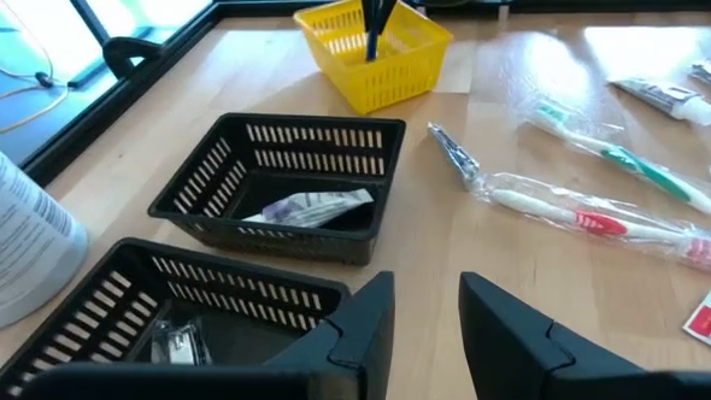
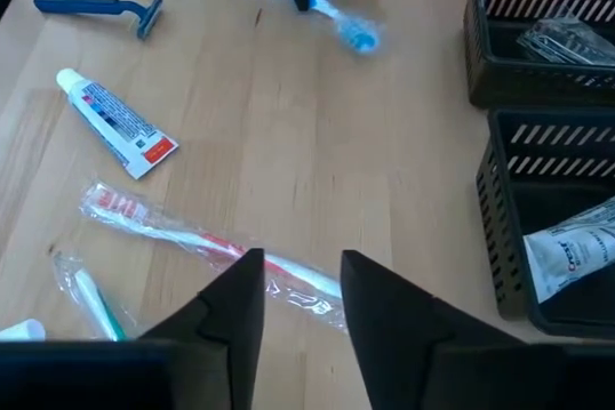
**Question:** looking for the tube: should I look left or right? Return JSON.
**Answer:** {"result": "left"}

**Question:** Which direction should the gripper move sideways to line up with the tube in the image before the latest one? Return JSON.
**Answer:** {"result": "right"}

